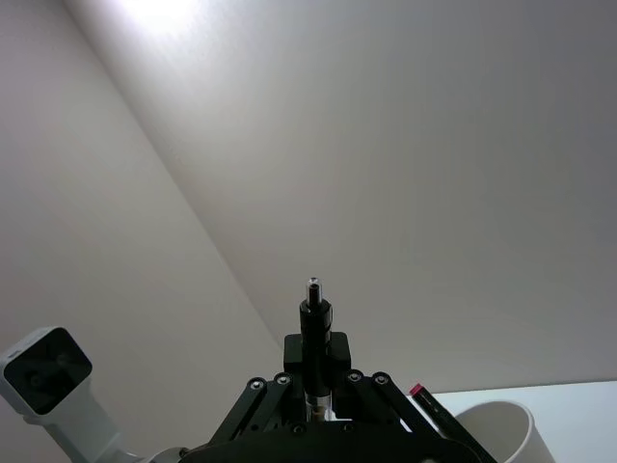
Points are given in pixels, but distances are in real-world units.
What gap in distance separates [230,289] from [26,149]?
21.90 inches

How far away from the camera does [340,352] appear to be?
15.4 cm

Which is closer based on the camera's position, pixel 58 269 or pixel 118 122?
pixel 58 269

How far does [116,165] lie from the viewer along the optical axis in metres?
0.927

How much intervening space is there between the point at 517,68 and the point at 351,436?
0.376 metres

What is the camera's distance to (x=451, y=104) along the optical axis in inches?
16.24

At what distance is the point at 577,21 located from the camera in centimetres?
31.0

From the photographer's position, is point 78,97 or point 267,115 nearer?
point 267,115

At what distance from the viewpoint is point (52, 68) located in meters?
0.920

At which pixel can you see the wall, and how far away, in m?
(165, 14), 0.721 m

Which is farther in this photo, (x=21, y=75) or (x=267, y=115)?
(x=21, y=75)

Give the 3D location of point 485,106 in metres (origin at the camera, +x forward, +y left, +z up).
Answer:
(0.389, -0.184, 0.129)

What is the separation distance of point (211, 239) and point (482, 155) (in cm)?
74.2

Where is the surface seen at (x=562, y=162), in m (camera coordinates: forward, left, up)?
(0.361, -0.246, 0.067)

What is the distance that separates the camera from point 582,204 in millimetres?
364

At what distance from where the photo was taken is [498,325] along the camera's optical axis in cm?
49.1

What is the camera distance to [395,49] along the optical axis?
0.430 metres

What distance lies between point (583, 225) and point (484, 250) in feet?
0.360
